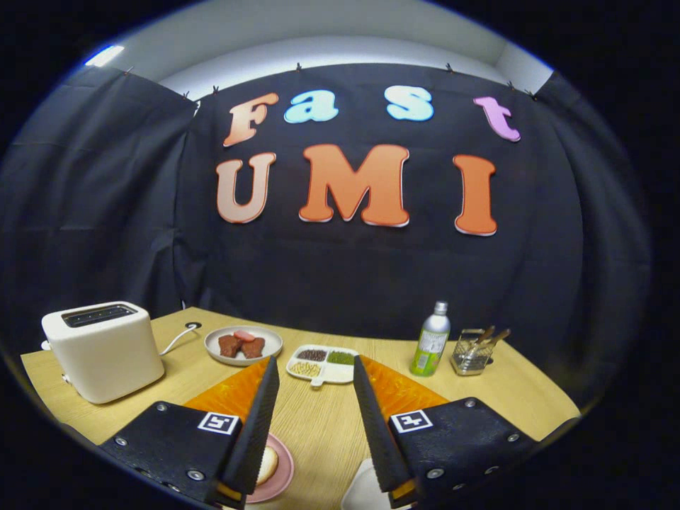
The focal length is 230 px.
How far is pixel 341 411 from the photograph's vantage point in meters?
0.30

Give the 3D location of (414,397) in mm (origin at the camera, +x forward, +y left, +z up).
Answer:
(86, -37, -76)

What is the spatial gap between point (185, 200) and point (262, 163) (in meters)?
0.48

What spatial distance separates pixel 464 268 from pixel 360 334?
42.6cm

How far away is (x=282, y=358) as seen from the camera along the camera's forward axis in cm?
46.2

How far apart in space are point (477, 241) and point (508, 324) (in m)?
0.36

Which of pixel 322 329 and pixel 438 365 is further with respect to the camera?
pixel 322 329

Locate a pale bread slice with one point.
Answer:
[266, 464]

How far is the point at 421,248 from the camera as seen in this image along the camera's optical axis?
2.321ft

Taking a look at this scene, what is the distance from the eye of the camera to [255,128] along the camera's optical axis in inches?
34.17

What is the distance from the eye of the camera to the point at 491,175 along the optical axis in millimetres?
662

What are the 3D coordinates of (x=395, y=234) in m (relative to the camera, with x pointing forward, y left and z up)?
(0.725, -0.178, 0.074)

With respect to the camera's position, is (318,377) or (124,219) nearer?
(318,377)

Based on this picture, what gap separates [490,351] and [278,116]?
1202 millimetres

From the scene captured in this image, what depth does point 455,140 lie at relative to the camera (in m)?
0.69

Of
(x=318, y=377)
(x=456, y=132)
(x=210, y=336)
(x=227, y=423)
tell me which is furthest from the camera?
(x=456, y=132)

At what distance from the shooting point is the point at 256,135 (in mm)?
864

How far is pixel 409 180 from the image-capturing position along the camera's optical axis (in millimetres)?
718
